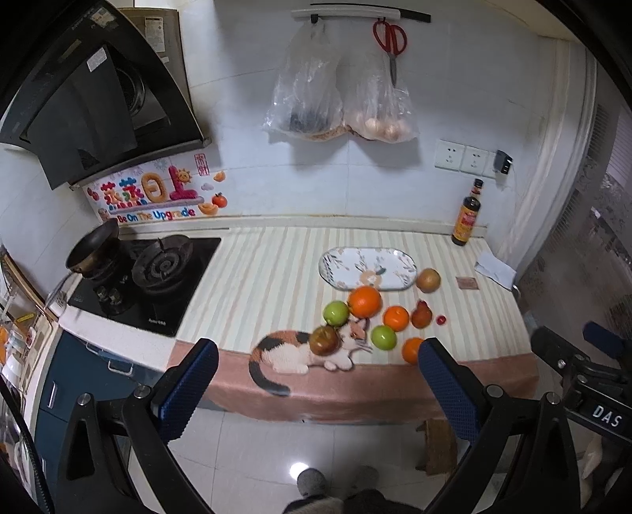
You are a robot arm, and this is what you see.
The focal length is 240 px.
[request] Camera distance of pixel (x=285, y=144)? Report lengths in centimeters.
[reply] 63.5 centimeters
